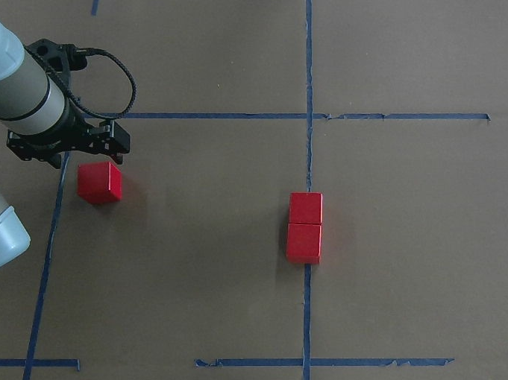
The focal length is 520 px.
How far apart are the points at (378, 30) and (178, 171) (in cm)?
44.2
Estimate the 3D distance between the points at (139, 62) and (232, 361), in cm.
54.1
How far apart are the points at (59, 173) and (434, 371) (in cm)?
66.6
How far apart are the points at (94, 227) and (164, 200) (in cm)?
11.5
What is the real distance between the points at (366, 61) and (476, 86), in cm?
20.0
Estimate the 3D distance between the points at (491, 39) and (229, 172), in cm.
53.2
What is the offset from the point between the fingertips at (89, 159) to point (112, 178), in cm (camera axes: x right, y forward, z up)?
2.8, 1.8, -2.8
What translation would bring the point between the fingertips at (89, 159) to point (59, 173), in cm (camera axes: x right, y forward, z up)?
-7.6, 6.2, -2.0
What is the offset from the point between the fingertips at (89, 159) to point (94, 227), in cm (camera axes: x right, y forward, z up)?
-0.6, 3.2, -10.6
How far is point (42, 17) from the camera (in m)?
0.970
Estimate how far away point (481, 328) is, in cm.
77.6
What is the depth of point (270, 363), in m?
0.757
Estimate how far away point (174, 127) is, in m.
0.889
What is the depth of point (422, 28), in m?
0.967
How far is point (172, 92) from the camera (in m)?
0.911
